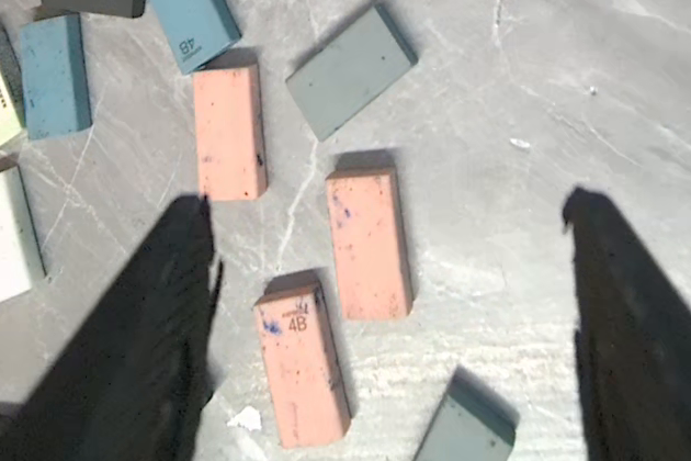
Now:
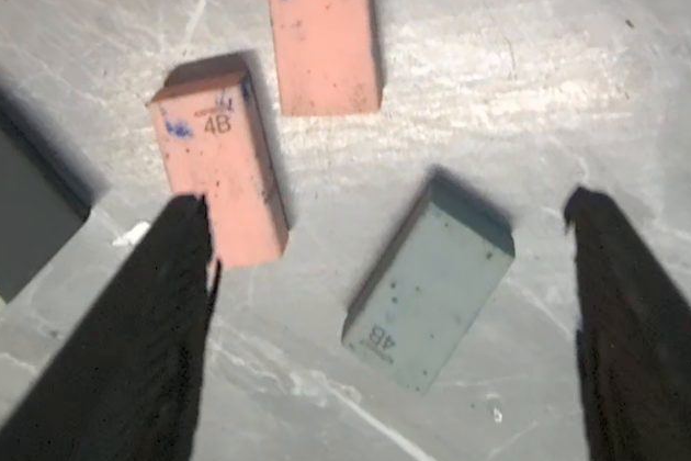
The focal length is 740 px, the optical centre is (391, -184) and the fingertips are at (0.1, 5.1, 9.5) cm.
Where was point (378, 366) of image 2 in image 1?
out of view
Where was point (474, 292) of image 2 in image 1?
out of view
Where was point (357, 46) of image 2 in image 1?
[389, 265]
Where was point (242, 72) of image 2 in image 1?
[315, 284]
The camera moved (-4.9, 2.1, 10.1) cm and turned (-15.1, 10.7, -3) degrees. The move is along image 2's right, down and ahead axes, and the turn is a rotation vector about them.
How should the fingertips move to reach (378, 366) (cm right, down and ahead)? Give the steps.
Match in image 1: out of view, so can't triangulate
Depth ≈ 19.0 cm
Right of the camera ≈ -0.3 cm
Down from the camera ≈ 13.2 cm
Offset = (right, down, depth) − fingertips = (-0.3, 13.2, 19.0) − (0.1, 5.1, 9.5) = (-0.4, 8.1, 9.5) cm
Between the fingers? no
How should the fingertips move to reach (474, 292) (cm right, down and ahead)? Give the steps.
Match in image 1: out of view, so can't triangulate
Depth ≈ 18.6 cm
Right of the camera ≈ 2.1 cm
Down from the camera ≈ 11.2 cm
Offset = (right, down, depth) − fingertips = (2.1, 11.2, 18.6) − (0.1, 5.1, 9.5) = (2.0, 6.1, 9.1) cm
Between the fingers? no
